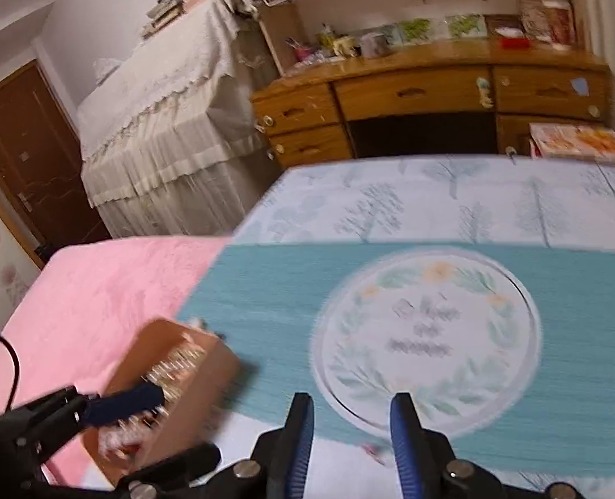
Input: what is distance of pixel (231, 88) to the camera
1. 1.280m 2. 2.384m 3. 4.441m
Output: 1
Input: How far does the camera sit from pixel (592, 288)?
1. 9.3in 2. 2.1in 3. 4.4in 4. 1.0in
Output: 1
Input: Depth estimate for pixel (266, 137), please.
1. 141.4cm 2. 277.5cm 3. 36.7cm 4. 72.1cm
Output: 1
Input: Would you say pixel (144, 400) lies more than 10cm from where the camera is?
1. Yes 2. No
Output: 1
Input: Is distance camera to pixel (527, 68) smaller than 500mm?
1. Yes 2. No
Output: 2
